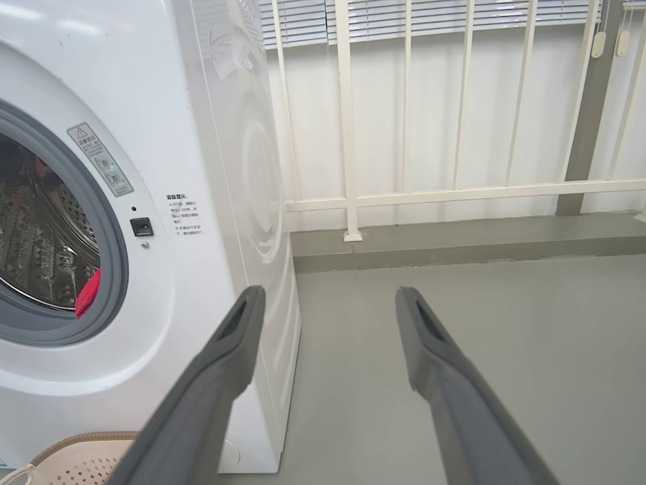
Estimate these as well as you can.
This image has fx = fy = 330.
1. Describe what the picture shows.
A two-fingered gripper is in front of an open front-loading washing machine with something red inside, next to a pale railing and window blinds.
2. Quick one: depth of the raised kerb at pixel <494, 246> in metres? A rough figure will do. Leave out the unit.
1.2
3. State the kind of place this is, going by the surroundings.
It looks like a balcony or laundry area with a smooth grey floor.
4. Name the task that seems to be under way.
unloading or loading laundry
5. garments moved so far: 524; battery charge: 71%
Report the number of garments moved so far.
524 garments
